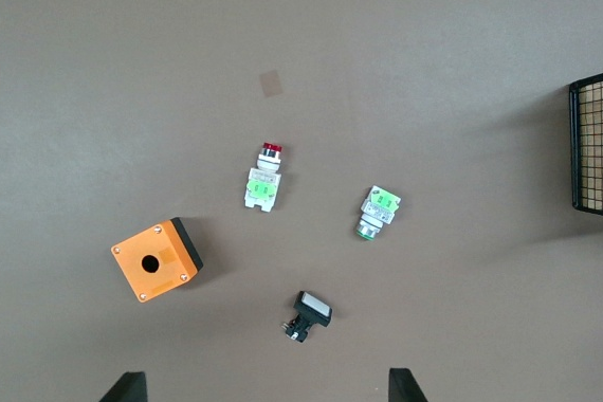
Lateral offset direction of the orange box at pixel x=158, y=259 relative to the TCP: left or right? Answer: The side of the gripper that the orange box at pixel x=158, y=259 is on is the left.
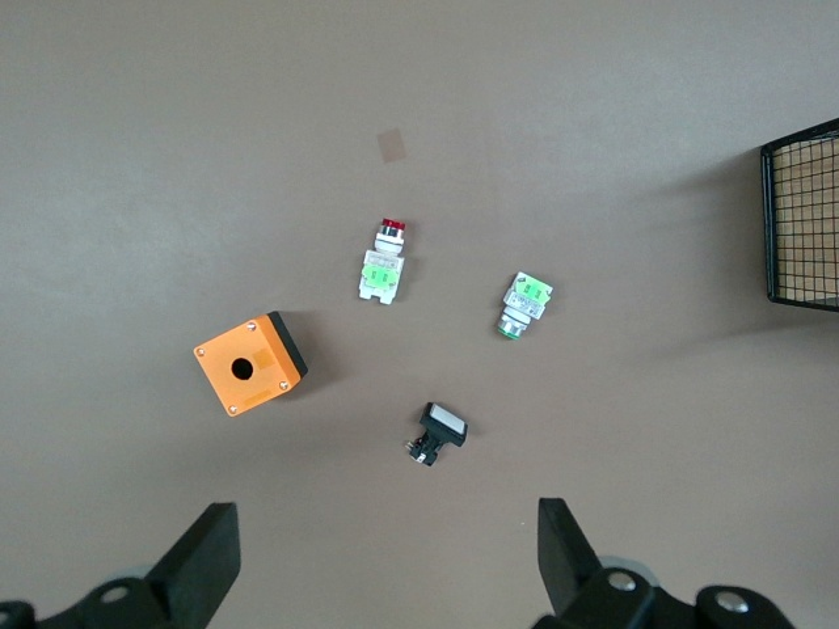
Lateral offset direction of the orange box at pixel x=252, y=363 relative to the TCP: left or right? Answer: The side of the gripper that the orange box at pixel x=252, y=363 is on is the left.
